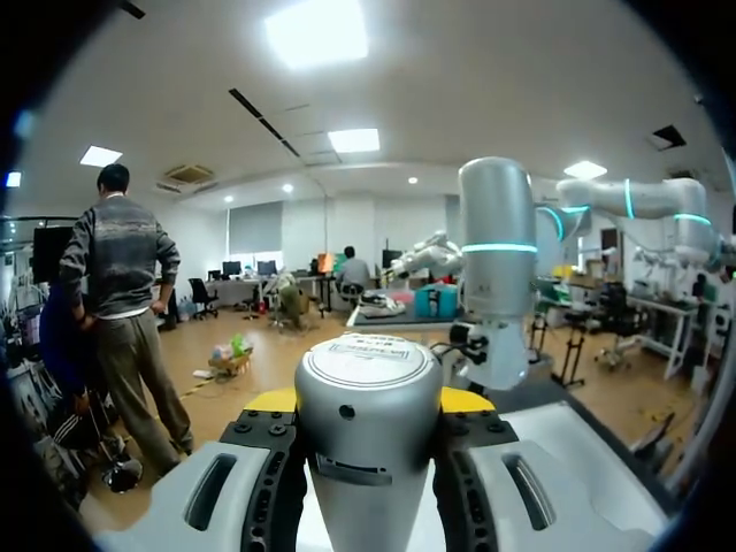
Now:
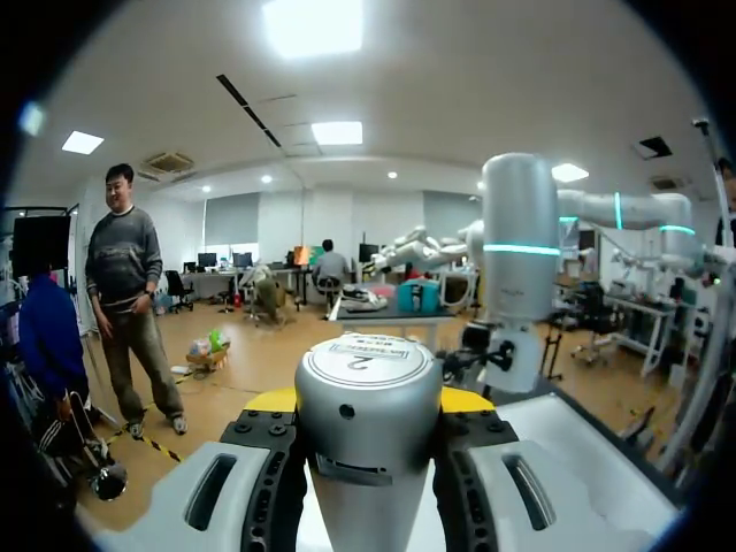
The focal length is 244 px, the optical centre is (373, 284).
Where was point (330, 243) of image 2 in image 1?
[352, 249]
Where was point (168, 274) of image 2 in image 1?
[192, 282]
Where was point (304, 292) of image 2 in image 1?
[328, 299]
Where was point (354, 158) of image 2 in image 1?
[373, 164]
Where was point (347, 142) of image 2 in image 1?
[365, 149]
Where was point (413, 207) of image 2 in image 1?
[435, 212]
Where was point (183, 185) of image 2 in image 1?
[205, 196]
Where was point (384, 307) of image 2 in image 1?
[402, 313]
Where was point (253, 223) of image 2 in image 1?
[277, 232]
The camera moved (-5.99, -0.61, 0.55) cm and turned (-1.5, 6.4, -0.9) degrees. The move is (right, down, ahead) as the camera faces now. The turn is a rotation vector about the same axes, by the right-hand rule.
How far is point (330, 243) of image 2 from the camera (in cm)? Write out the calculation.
Match in image 1: (352, 249)
Lens distortion: small
Corrected for the turn = (352, 249) rotated by (1.5, -6.4, 0.9) degrees = (325, 241)
Parallax in x = 325 - 330 = -5 px, too small to triangulate
Depth ≈ 406.5 cm
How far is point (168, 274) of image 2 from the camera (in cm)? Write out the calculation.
Match in image 1: (192, 282)
Lens distortion: too large to triangulate
Depth ≈ 357.0 cm
